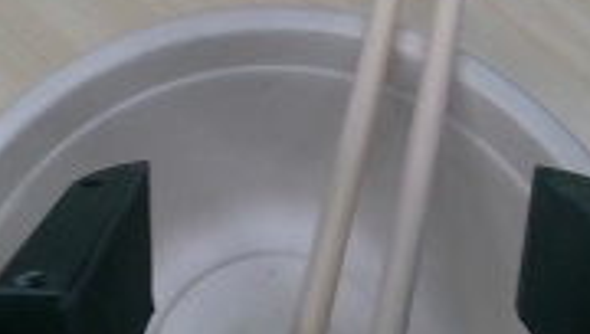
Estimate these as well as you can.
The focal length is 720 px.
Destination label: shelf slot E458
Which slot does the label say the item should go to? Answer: E458
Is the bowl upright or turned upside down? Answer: Upright
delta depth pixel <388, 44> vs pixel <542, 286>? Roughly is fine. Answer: approximately 4 centimeters
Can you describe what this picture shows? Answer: A close-up view of a pale, round bowl on a light wood-look surface, with two light-coloured chopsticks resting in it and dark gripper fingers at either side.
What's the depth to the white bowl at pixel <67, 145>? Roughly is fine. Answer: approximately 14 centimeters
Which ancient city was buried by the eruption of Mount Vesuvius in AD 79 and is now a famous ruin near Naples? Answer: Pompeii
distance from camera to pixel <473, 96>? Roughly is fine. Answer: approximately 14 centimeters
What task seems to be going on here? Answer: The gripper seems to be either picking up the chopsticks or placing them in the bowl.
